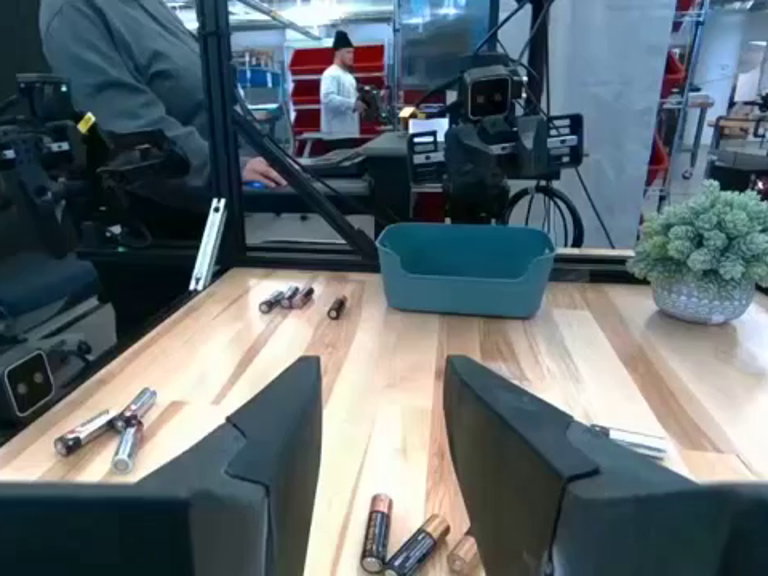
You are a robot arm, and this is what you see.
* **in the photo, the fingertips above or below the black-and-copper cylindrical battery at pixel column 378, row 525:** above
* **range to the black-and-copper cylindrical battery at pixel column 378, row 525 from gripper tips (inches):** 8.8
